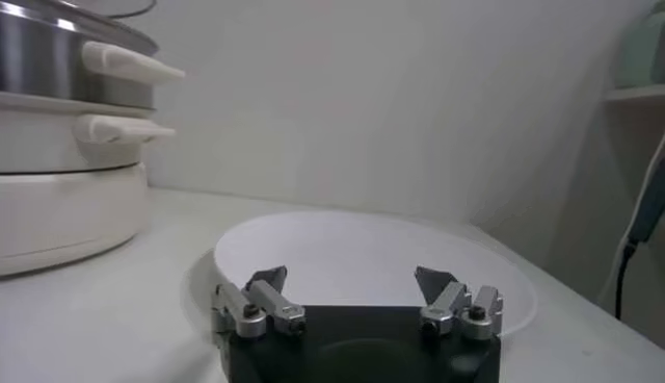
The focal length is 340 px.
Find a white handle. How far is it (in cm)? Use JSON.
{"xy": [109, 60], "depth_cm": 28.6}
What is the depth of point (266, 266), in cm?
35.1
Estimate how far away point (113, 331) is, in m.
0.24
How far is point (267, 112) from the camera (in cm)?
65.0
